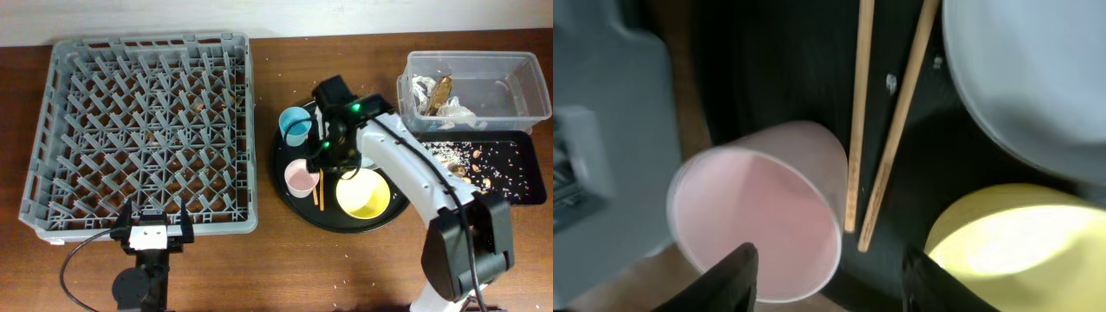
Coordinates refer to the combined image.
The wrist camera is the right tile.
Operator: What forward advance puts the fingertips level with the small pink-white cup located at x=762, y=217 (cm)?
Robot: 5.2 centimeters
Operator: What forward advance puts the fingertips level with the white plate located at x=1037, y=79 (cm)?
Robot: 7.7 centimeters
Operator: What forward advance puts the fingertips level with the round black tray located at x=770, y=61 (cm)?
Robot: 11.1 centimeters
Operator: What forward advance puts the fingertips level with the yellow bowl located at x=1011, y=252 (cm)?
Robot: 6.9 centimeters
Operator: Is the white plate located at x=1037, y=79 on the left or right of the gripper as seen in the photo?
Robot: right
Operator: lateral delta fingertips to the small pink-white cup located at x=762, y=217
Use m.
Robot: left: 0.036 meters
